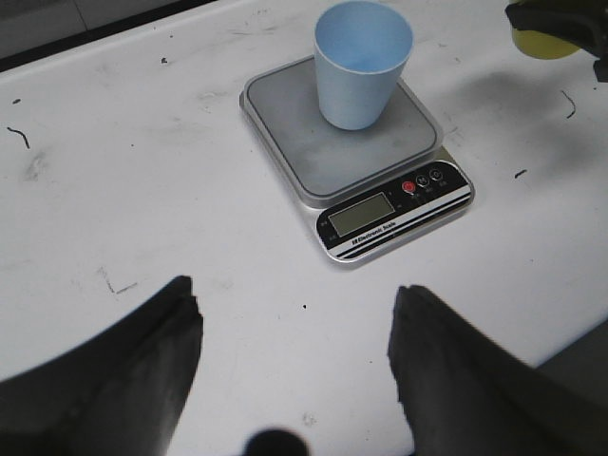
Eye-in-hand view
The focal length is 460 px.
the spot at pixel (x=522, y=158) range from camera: 450 mm
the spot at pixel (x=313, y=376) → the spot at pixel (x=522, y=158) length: 285 mm
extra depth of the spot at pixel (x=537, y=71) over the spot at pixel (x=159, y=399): 413 mm
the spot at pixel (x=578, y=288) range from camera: 390 mm
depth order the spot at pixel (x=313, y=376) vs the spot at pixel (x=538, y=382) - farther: The spot at pixel (x=313, y=376)
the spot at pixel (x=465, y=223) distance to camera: 414 mm
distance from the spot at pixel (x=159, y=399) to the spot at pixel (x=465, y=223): 366 mm
